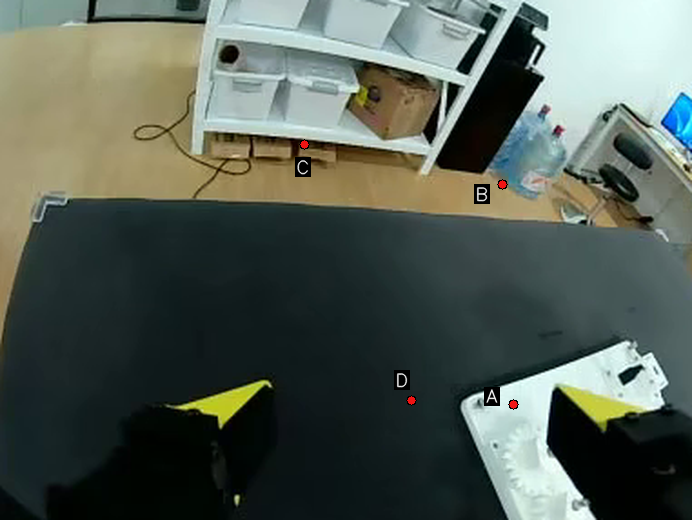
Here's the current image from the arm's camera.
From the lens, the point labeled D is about 28.1 cm away.
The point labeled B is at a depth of 205.8 cm.
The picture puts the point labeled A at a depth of 29.6 cm.
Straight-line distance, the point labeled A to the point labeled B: 200.0 cm.
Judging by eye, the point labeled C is 162.6 cm from the camera.
